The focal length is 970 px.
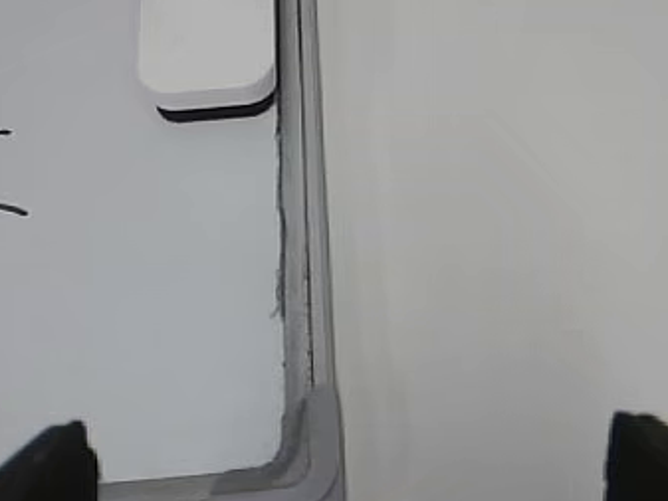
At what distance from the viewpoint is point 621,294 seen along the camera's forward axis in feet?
1.25

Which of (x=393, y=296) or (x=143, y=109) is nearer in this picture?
(x=393, y=296)

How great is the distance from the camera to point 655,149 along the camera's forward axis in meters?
0.42

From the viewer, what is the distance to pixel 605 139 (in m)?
0.43

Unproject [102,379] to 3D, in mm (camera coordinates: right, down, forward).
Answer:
(-90, 50, 379)

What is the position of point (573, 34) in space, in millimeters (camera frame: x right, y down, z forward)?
(115, -103, 467)

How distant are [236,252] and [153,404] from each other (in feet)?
0.25

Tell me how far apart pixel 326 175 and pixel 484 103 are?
82 mm

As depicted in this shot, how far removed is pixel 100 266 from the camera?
0.41 m

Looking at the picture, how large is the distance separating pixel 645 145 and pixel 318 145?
143 millimetres

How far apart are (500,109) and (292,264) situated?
0.12m

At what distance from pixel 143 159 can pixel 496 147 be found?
159 millimetres

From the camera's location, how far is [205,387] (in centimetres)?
37.2

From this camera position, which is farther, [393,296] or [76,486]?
[393,296]

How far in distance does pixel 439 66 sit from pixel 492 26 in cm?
3.7

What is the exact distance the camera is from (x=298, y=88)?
0.45m

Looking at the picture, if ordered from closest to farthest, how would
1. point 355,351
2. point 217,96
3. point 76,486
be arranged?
point 76,486, point 355,351, point 217,96

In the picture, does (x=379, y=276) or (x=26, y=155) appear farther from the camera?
(x=26, y=155)

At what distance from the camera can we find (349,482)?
0.35 meters

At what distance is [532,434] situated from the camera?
13.78 inches

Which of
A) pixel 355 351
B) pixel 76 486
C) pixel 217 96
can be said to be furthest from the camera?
pixel 217 96

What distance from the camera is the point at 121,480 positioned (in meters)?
0.35

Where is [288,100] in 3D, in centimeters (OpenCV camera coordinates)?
(-2.1, -6.9, 44.8)
